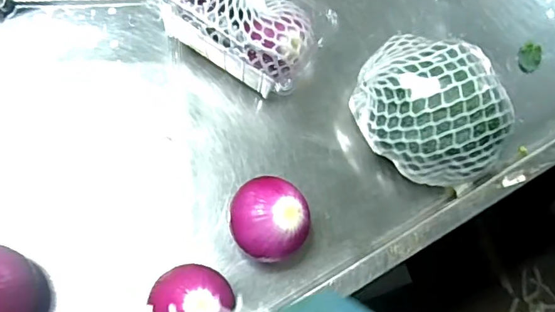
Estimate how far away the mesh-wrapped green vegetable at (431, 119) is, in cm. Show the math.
Opposite edges: (350, 110), (514, 110)
True size: about 15.9 cm
Apparent size = 514 - 350 = 164 px
Focal length: about 490 px
Depth = focal length * true size / apparent size = 490 * 15.9 / 164 = 47.5 cm
